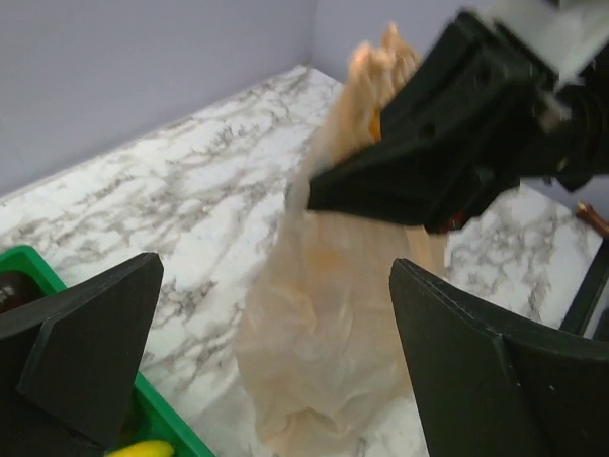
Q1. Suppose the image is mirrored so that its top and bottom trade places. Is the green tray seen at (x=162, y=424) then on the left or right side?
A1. Left.

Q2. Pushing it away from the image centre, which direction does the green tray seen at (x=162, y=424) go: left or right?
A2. Left.

